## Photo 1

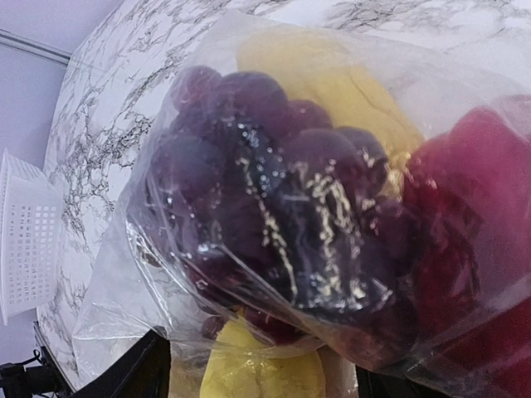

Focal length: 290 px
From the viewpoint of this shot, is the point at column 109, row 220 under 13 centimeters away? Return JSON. {"answer": false}
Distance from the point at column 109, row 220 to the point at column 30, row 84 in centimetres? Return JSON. {"answer_cm": 61.4}
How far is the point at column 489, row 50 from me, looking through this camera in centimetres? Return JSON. {"answer_cm": 9.6}
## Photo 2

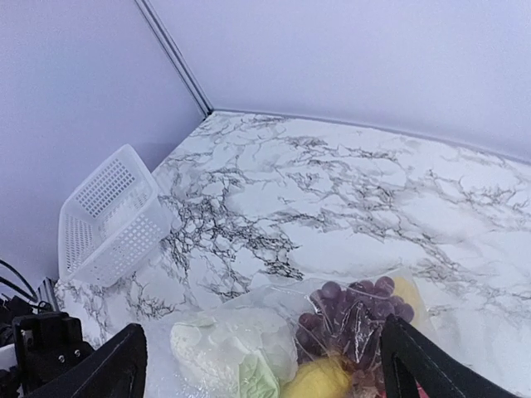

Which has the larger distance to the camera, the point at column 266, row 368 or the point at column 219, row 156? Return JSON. {"answer": "point at column 219, row 156"}
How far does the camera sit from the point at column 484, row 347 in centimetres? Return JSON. {"answer_cm": 21.5}
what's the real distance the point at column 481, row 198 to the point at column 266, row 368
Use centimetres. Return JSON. {"answer_cm": 36.7}
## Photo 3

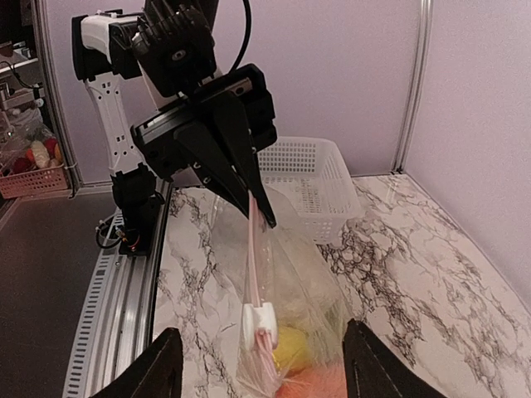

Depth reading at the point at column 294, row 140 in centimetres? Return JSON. {"answer_cm": 75.6}
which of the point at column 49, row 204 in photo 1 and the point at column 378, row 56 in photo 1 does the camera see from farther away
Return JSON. {"answer": "point at column 49, row 204 in photo 1"}
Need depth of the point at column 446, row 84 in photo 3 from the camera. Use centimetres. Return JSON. {"answer_cm": 62.4}
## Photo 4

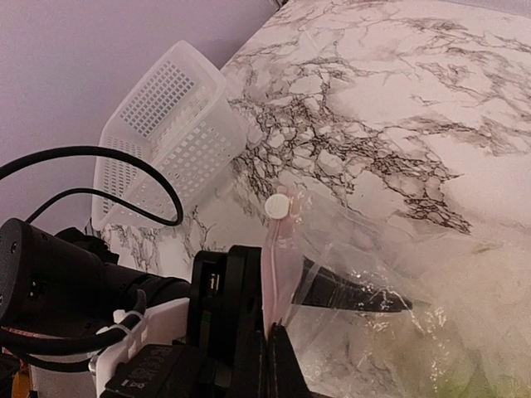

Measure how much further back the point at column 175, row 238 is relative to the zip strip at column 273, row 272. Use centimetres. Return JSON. {"answer_cm": 28.9}
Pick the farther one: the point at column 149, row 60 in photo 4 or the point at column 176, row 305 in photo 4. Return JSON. {"answer": "point at column 149, row 60 in photo 4"}
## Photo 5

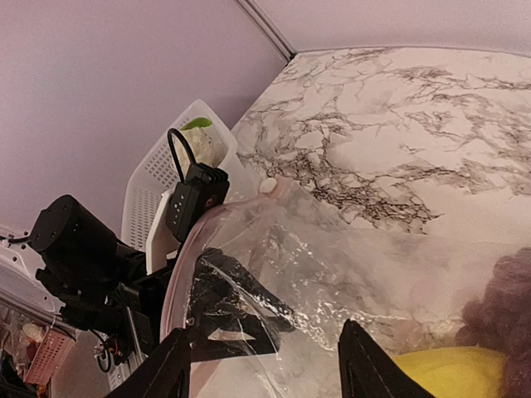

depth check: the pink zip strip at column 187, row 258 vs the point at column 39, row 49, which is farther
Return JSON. {"answer": "point at column 39, row 49"}
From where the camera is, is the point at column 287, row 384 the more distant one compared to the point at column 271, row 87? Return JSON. {"answer": false}
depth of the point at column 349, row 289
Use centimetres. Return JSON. {"answer_cm": 27.2}
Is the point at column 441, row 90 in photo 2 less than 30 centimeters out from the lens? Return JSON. {"answer": false}
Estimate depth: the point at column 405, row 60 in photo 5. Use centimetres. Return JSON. {"answer_cm": 39.5}
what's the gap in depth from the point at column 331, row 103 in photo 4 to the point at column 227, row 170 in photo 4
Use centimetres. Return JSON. {"answer_cm": 5.5}
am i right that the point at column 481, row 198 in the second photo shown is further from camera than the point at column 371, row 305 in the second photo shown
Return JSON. {"answer": true}
